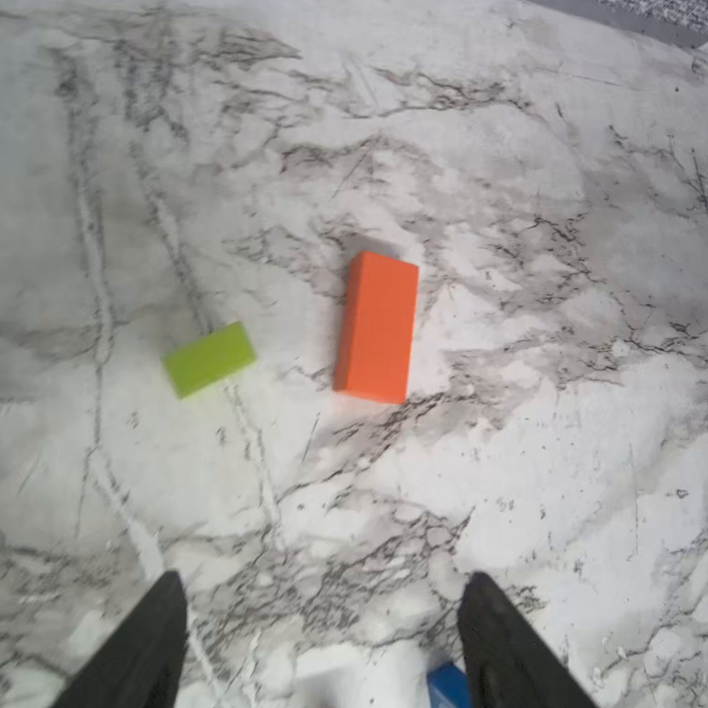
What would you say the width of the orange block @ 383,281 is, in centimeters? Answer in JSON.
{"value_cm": 3.2}

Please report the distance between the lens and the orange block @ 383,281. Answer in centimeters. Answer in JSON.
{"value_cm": 20.9}

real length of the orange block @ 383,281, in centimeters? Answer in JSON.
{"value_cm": 6.0}

